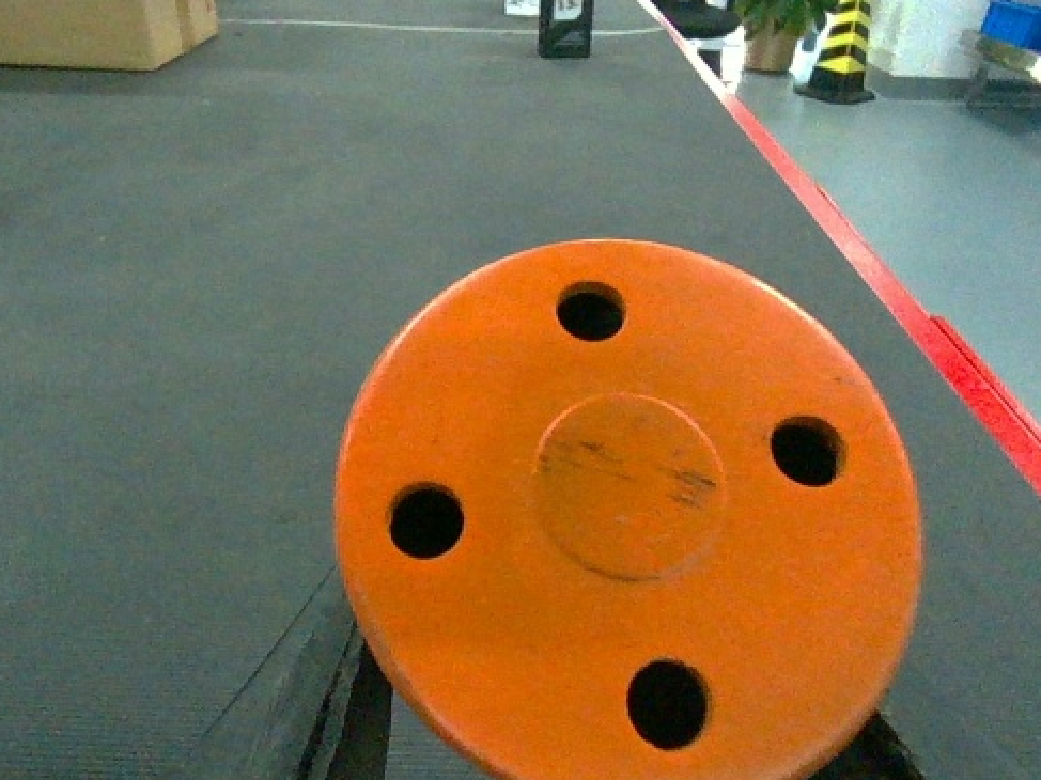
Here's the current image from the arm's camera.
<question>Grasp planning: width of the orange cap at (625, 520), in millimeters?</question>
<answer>46 mm</answer>
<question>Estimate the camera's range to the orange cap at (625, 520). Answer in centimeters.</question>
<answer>6.7 cm</answer>
